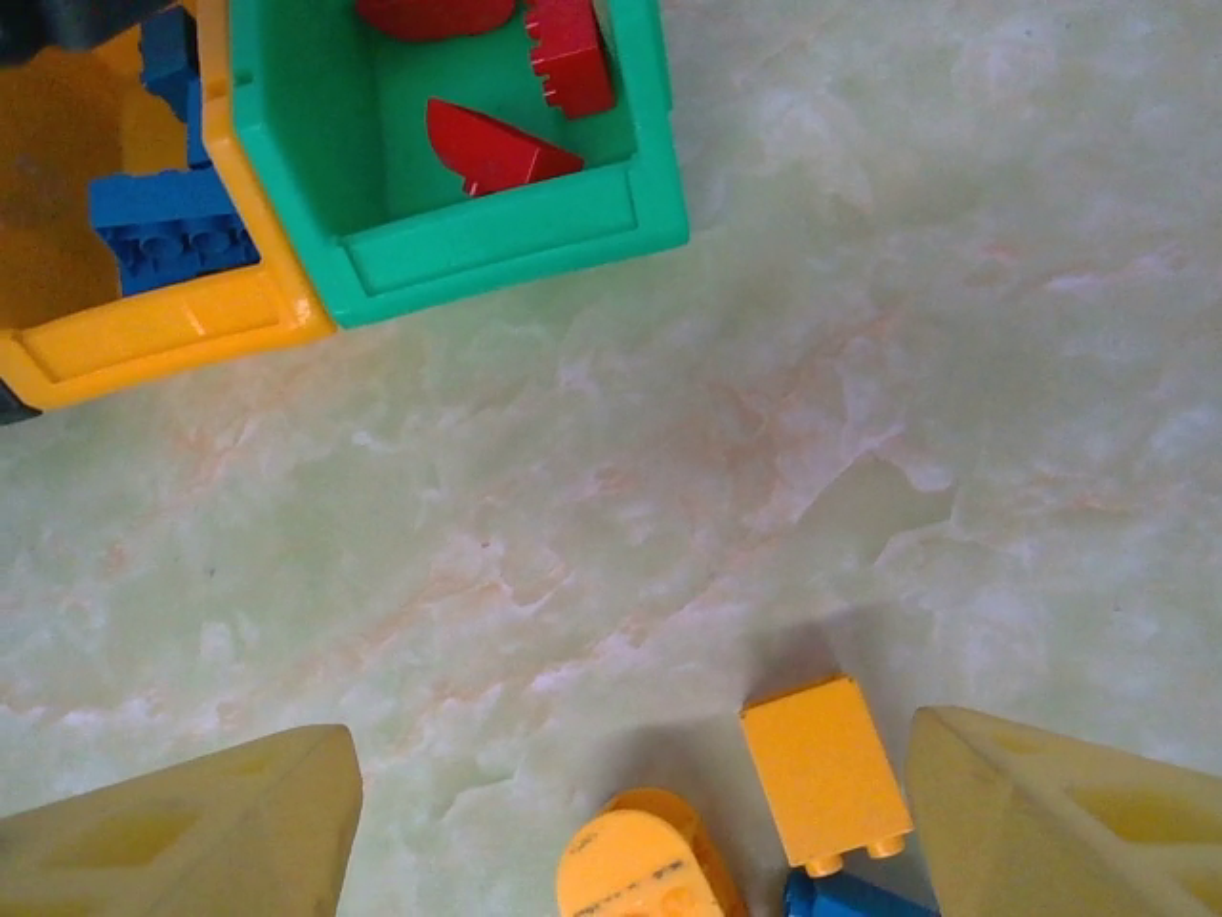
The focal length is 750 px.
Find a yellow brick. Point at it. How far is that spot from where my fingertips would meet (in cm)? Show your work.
Where the fingertips would meet: at (630, 751), depth ≈ 9.3 cm
Yellow brick: at (825, 774), depth ≈ 18.5 cm
Ahead = object depth - fingertip depth = 18.5 - 9.3 = 9.2 cm
Right of the fingertips ≈ 5.1 cm
Down from the fingertips ≈ 4.2 cm
Distance = √(ahead² + right² + down²) = √(9.2² + 5.1² + 4.2²) = 11.3 cm
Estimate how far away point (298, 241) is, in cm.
22.9
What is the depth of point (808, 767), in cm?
18.6
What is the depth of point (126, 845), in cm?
7.1
